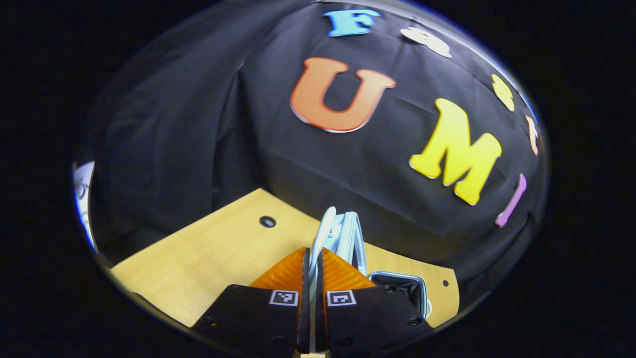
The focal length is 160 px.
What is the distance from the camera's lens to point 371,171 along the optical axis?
449 millimetres

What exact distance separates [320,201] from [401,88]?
503 mm

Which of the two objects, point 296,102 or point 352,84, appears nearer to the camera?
point 352,84

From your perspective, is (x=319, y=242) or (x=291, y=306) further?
(x=319, y=242)

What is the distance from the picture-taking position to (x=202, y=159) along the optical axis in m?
0.520

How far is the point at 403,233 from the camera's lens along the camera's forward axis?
473mm

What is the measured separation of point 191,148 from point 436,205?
90.1cm

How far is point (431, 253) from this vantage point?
1.502 ft

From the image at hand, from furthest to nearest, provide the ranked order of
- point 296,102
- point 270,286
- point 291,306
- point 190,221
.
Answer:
point 190,221
point 296,102
point 270,286
point 291,306

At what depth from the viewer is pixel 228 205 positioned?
452 millimetres

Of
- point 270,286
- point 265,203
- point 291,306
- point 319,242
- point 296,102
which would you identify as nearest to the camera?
point 291,306

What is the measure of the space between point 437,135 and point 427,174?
5.46 inches

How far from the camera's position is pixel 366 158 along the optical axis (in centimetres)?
44.3

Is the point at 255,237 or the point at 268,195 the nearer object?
the point at 255,237

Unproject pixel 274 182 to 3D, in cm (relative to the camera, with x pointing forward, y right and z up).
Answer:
(58.4, -14.5, 1.7)

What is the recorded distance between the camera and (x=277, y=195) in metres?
0.602

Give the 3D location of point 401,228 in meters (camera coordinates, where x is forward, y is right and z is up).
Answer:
(0.469, 0.301, -0.165)

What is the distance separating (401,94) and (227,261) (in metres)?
0.679

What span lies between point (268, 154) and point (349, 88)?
1.221ft

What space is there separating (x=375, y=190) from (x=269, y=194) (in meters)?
0.387

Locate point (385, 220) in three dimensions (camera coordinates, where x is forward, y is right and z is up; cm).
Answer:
(47.9, 24.2, -12.9)

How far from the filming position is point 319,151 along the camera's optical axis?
0.484 m

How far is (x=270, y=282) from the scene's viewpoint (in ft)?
0.261
